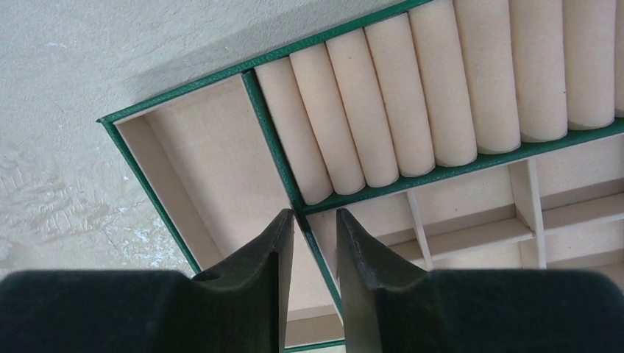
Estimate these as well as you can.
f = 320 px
[request] Please report the distance between the lens and the surface at (129, 37).
A: 25.6 cm
B: 46.8 cm
C: 14.1 cm
[reply] C
[request] For the surface at (170, 164) and the surface at (366, 250), how much farther from the camera is the first?
A: 6.9 cm
B: 4.2 cm
[reply] A
[request] Is the surface at (511, 210) more remote from the camera than the surface at (549, 132)?
A: No
B: Yes
[reply] B
